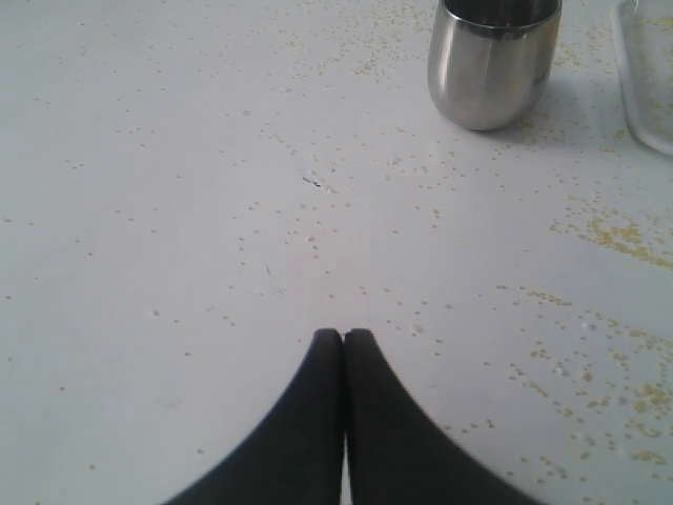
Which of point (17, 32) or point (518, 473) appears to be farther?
point (17, 32)

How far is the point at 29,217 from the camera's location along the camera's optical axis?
313 millimetres

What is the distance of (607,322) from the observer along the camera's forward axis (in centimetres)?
24.6

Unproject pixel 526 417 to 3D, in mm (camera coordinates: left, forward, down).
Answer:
(-80, 219, 79)

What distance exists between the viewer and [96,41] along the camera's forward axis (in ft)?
1.466

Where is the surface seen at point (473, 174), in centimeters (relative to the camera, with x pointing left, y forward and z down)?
(-8.4, 31.5, -3.3)

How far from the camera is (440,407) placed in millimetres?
224

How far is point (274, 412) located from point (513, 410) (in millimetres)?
171

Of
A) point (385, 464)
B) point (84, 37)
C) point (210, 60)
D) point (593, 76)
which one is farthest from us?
point (84, 37)

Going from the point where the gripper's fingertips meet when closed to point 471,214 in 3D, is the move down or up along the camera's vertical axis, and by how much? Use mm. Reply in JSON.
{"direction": "up", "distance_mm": 40}

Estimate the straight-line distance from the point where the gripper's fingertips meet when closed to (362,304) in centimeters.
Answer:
14.1

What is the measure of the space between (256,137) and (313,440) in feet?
0.973

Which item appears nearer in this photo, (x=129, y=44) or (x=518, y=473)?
(x=518, y=473)

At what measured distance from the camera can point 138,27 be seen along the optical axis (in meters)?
0.458

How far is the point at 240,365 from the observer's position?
0.795 ft

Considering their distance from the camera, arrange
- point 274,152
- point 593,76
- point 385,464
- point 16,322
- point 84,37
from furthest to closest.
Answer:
point 84,37 > point 593,76 > point 274,152 > point 16,322 > point 385,464

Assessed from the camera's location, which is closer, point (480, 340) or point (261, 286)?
point (480, 340)

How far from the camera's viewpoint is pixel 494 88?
298mm

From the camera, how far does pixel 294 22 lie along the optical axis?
1.468 feet

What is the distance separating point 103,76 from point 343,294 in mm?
282

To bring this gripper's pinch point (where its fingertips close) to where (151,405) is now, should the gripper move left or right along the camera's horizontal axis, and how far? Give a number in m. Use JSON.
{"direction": "left", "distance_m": 0.083}

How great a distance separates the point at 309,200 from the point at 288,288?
2.53 inches

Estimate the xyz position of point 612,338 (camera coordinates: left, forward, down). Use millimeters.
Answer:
(-128, 241, 50)

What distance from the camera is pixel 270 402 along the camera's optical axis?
0.753 feet

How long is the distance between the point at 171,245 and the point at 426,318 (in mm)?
146

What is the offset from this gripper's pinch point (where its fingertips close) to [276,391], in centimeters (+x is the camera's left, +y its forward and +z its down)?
(2.8, 11.3, 4.1)

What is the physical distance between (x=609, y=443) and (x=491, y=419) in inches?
1.81
